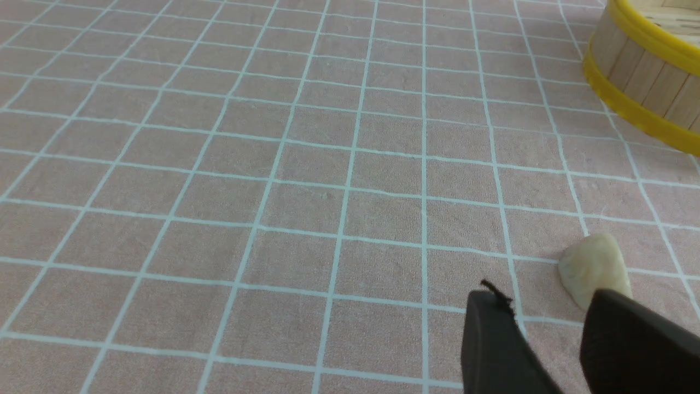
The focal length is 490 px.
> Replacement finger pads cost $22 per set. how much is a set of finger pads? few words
$22 per set
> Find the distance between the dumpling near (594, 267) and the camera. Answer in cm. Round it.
25 cm
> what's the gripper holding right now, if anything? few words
Nothing, it isn't holding anything
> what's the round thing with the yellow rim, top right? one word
Basket
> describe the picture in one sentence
Dark gripper fingers are near a small pale dumpling-like item on a pinkish-brown surface with a light blue grid, with part of a round yellow-rimmed basket at the top right.
